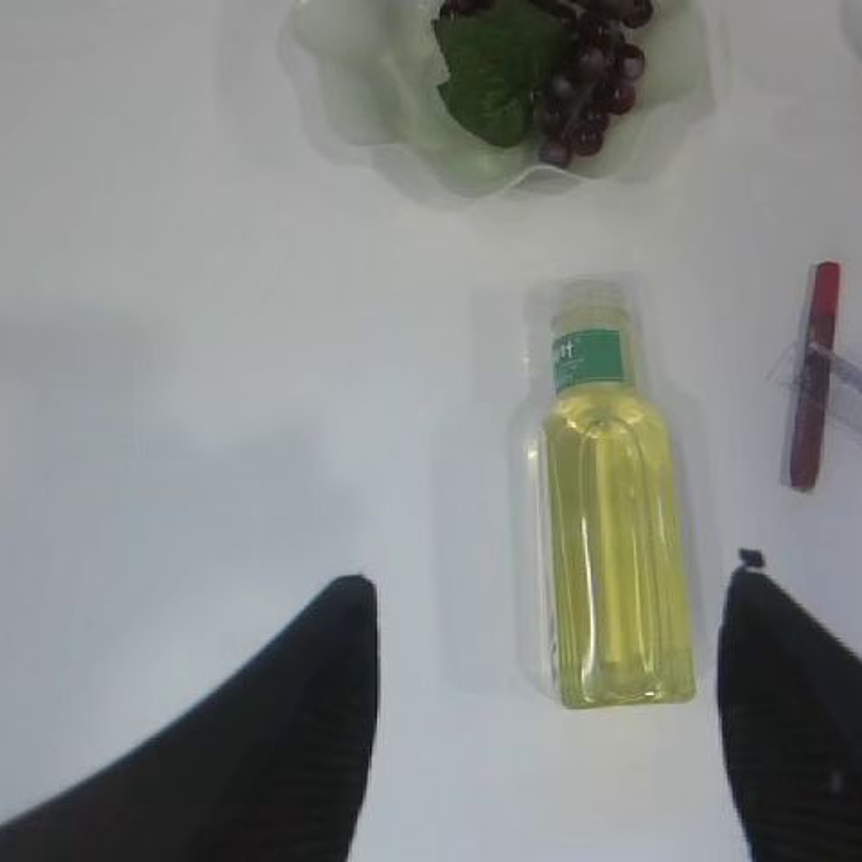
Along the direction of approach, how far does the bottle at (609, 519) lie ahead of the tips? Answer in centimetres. About 26.0 centimetres along the axis.
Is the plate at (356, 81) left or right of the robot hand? I'm going with left.
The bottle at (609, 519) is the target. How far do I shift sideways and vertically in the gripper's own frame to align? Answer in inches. It's 1.2 inches to the right and 4.9 inches down.
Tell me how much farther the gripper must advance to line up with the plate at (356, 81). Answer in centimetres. 41.9 centimetres in the pointing direction.
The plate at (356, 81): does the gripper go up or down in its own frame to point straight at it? To aim directly at the plate at (356, 81), the end effector must shift, in its own frame, up.
